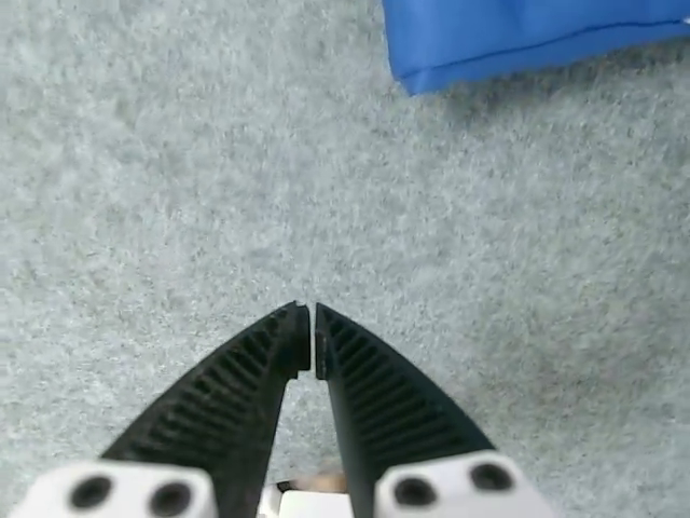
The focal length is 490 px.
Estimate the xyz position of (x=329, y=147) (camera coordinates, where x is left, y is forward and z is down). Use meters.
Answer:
(0.004, 0.188, -0.041)

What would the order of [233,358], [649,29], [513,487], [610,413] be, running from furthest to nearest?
[610,413] → [649,29] → [233,358] → [513,487]

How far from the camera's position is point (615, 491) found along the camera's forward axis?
0.24 m

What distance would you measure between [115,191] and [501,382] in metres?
0.18

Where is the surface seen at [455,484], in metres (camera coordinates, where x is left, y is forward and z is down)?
(-0.018, 0.075, 0.035)

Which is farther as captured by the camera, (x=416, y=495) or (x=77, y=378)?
(x=77, y=378)

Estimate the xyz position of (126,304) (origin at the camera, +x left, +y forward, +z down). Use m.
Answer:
(0.094, 0.217, 0.022)

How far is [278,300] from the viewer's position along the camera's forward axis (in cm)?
21.2

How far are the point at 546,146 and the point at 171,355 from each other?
0.18 metres

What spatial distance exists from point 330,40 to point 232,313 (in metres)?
0.12

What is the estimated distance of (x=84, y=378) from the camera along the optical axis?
232 millimetres

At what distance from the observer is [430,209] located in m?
0.20

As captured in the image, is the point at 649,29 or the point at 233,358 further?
the point at 649,29

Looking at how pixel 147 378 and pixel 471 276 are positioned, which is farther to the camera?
pixel 147 378

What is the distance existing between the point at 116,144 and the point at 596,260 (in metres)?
0.20

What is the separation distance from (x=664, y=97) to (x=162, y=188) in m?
0.19

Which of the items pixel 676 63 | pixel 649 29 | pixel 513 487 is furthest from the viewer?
pixel 676 63

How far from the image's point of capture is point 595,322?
208 mm

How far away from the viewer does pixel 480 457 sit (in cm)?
8.0

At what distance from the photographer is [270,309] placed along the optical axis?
0.21m

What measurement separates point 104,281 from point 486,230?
0.16 meters

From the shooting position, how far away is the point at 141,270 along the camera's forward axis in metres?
0.21

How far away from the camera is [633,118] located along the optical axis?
0.18 metres
